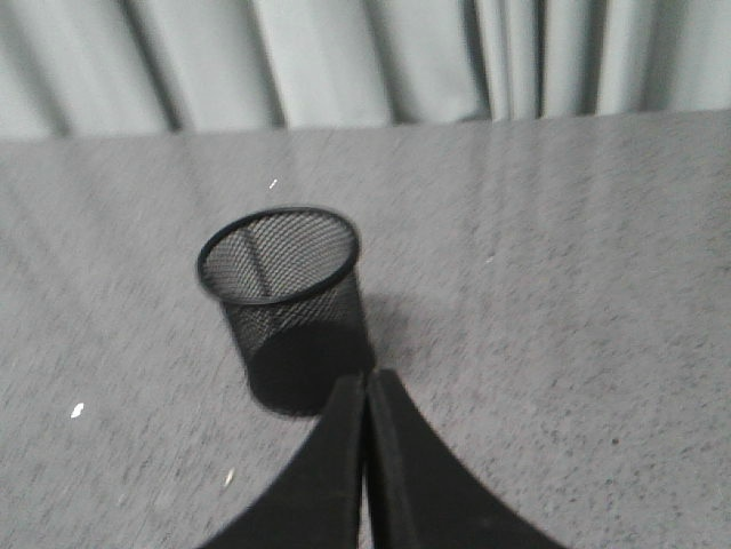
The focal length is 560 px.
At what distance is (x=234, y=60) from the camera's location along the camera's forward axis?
0.650 meters

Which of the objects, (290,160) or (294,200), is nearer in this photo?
(294,200)

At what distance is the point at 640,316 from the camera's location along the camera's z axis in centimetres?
36.3

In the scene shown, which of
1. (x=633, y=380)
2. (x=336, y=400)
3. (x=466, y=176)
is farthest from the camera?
(x=466, y=176)

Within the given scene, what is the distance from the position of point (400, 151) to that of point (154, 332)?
312 millimetres

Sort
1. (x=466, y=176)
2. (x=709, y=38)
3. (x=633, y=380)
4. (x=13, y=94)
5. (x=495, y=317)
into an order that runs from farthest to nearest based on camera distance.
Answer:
1. (x=13, y=94)
2. (x=709, y=38)
3. (x=466, y=176)
4. (x=495, y=317)
5. (x=633, y=380)

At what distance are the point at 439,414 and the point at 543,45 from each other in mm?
468

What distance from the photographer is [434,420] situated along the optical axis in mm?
318

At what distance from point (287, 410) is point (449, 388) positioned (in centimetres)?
9.7

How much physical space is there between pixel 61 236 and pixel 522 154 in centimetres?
44.9

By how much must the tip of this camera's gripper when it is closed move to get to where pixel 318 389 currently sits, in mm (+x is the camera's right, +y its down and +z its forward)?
(-31, 41, 205)

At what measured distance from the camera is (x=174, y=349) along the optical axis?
38.9 centimetres

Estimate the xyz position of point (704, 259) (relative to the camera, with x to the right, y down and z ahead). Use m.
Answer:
(0.237, -0.002, 0.400)

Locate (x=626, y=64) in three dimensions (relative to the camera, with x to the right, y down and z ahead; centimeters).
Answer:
(27.5, -21.2, 60.4)

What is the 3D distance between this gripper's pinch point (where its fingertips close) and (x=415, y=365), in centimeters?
23.9

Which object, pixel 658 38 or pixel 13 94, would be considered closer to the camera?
pixel 658 38

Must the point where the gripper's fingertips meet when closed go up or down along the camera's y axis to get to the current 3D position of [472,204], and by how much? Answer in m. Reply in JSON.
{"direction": "up", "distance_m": 0.083}

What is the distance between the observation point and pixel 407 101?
678 mm

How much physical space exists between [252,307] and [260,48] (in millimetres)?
473

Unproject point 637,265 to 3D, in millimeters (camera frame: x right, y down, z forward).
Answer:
(192, 2, 403)

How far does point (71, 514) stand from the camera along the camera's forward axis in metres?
0.297

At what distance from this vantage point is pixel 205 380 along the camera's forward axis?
1.190 ft

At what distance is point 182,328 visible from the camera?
0.406 m

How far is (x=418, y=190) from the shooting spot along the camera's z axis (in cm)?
52.6

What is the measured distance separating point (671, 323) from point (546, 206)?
15.4 centimetres

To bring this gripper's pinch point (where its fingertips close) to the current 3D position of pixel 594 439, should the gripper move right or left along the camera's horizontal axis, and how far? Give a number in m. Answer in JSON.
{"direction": "right", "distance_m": 0.118}
